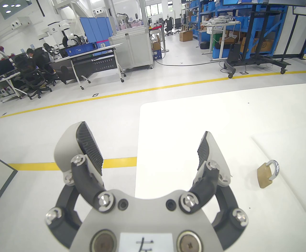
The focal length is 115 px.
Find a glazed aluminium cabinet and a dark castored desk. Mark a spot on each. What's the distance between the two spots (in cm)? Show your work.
Glazed aluminium cabinet: at (133, 47), depth ≈ 265.1 cm
Dark castored desk: at (96, 63), depth ≈ 239.2 cm
Gap across the image ≈ 93.5 cm
Depth gap = 265.1 - 239.2 = 25.9 cm
Distance = √(gap across the image² + depth gap²) = √(93.5² + 25.9²) = 97.0 cm
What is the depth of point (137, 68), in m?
3.055
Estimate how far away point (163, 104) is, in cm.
48.4
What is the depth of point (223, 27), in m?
2.175
